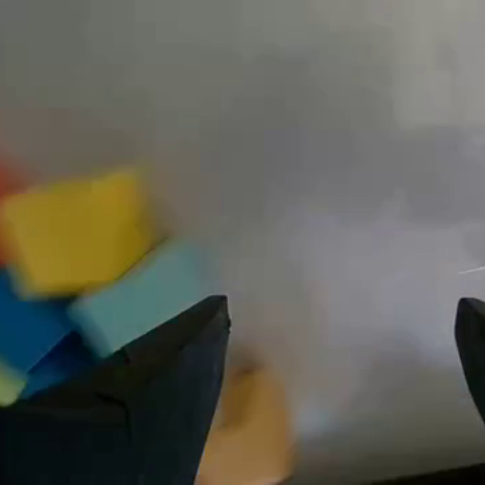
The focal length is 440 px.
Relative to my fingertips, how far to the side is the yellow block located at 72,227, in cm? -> left by 7.8
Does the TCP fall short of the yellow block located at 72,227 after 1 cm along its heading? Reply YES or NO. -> YES
